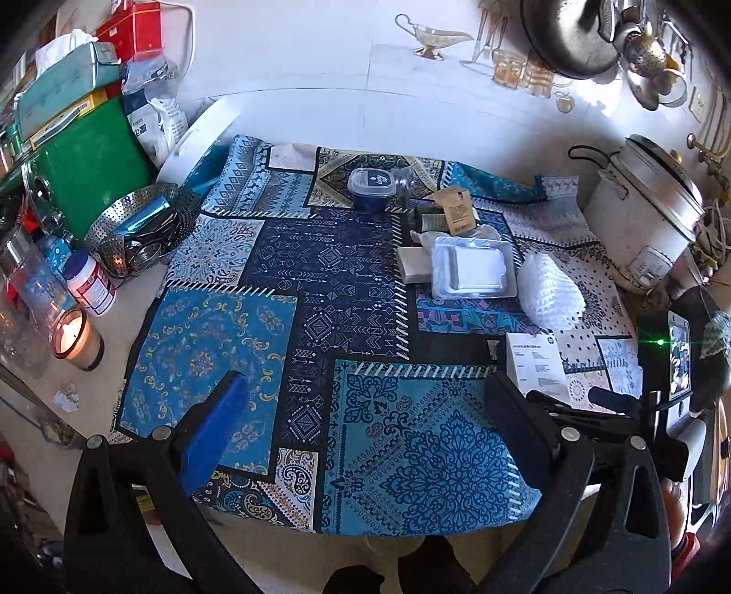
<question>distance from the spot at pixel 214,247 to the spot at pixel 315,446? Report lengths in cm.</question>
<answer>About 29.9 cm apart.</answer>
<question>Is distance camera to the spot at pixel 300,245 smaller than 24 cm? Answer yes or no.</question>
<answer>no</answer>
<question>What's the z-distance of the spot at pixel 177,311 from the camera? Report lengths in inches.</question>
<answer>It's 11.4 in away.</answer>
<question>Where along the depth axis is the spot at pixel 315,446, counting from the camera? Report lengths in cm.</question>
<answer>About 22.2 cm.</answer>
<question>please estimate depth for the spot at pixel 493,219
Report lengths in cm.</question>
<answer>That's 46.5 cm.</answer>
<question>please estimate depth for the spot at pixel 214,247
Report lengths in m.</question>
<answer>About 0.358 m.</answer>
